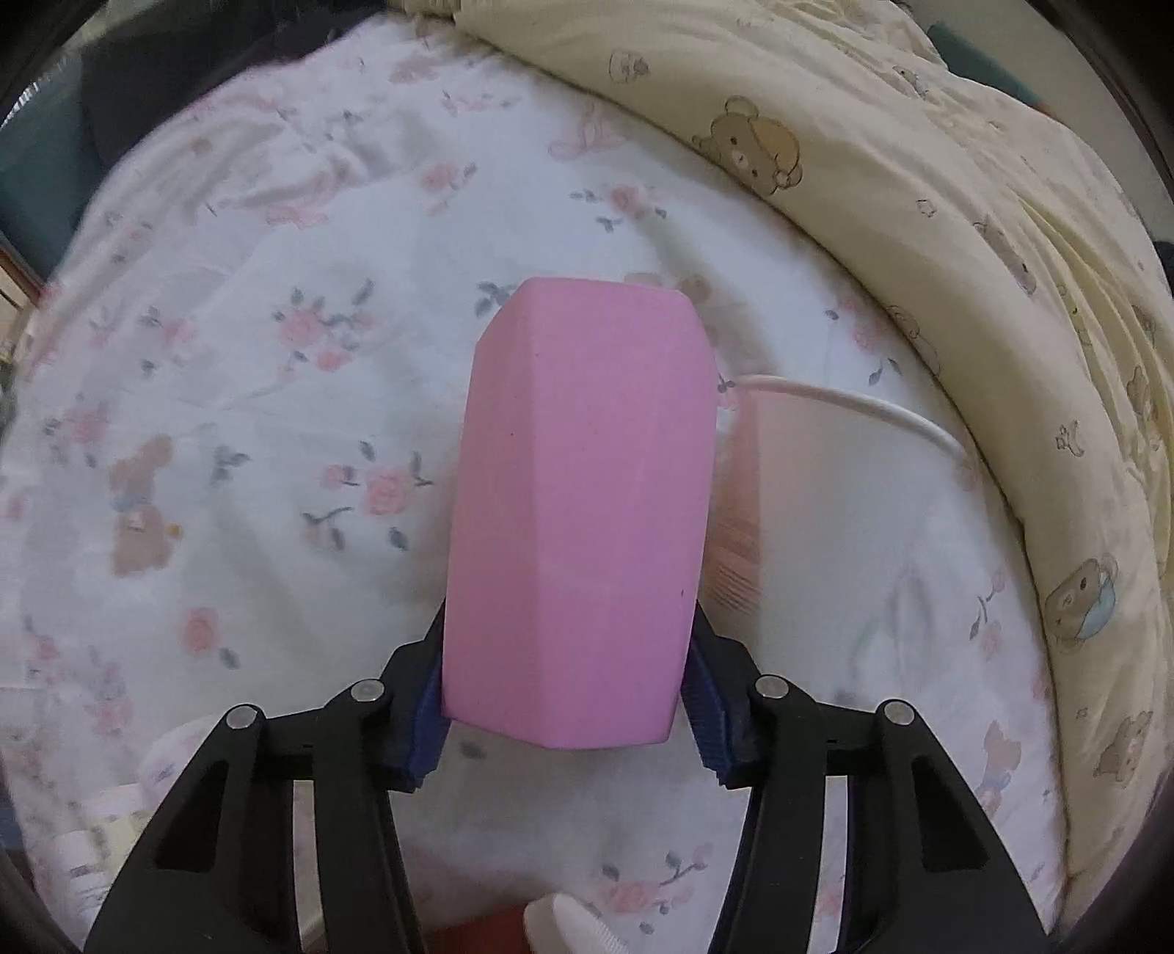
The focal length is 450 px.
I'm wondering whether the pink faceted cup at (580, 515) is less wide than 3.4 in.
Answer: yep
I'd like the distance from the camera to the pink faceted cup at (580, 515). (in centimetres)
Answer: 7.9 cm
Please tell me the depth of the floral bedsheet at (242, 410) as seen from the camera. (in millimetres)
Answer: 153 mm
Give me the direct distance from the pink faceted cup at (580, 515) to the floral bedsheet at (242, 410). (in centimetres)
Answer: 16.3 cm
